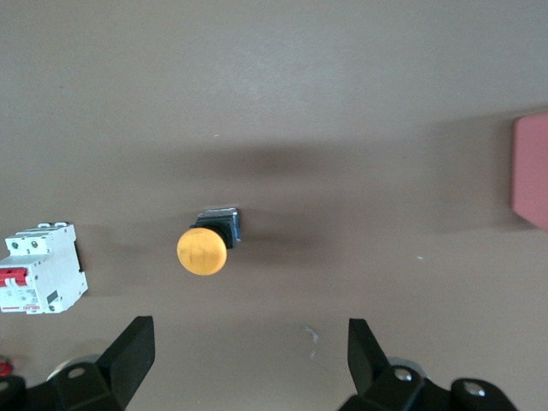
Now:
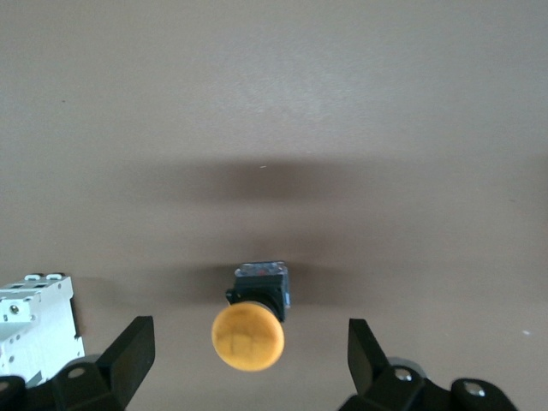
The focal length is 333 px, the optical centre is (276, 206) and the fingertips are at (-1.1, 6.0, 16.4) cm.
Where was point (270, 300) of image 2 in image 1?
[220, 230]
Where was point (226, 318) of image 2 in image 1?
[186, 237]
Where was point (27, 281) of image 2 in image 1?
[40, 227]
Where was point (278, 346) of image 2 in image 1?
[222, 256]
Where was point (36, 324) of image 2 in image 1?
[51, 255]
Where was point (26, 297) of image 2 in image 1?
[42, 236]
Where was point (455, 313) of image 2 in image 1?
[366, 245]
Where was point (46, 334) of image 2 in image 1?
[58, 264]
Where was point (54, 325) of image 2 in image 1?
[64, 259]
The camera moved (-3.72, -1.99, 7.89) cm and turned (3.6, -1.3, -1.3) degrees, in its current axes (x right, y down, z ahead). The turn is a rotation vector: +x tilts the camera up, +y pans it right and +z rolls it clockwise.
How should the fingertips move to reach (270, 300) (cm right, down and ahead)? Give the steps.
In image 1: (220, 230)
Lens distortion: small
Corrected for the turn = (220, 230) rotated by (-3.6, 1.3, 1.3) degrees = (227, 250)
Disparity in y = 250 - 300 = -50 px
Pixels from centre = 250 - 206 = 44 px
Depth = (focal length * move down - pixels from centre * move ahead) / disparity = (333 * (-1.99) - 44 * 7.89) / (-50) = (-662.67 - 347.16) / (-50) = -1009.83 / (-50) = 20.2 cm
Right of the camera = (x - centre x) * depth / focal length = (270 - 276) * 20.2 / 333 = -0.4 cm
Down from the camera = (y - centre y) * depth / focal length = (300 - 206) * 20.2 / 333 = 5.7 cm
Offset = (right, down, depth) - fingertips = (-0.4, 5.7, 20.2) - (-1.1, 6.0, 16.4) = (0.7, -0.3, 3.8) cm
Is that point where the fingertips would close? no
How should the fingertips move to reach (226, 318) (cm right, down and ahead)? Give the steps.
In image 1: (186, 237)
Lens distortion: small
Corrected for the turn = (186, 237) rotated by (-3.6, 1.3, 1.3) degrees = (192, 256)
Disparity in y = 256 - 318 = -62 px
Pixels from centre = 256 - 206 = 50 px
Depth = (focal length * move down - pixels from centre * move ahead) / disparity = (333 * (-1.99) - 50 * 7.89) / (-62) = (-662.67 - 394.5) / (-62) = -1057.17 / (-62) = 17.1 cm
Right of the camera = (x - centre x) * depth / focal length = (226 - 276) * 17.1 / 333 = -2.6 cm
Down from the camera = (y - centre y) * depth / focal length = (318 - 206) * 17.1 / 333 = 5.8 cm
Offset = (right, down, depth) - fingertips = (-2.6, 5.8, 17.1) - (-1.1, 6.0, 16.4) = (-1.5, -0.2, 0.7) cm
Is that point where the fingertips would close? maybe
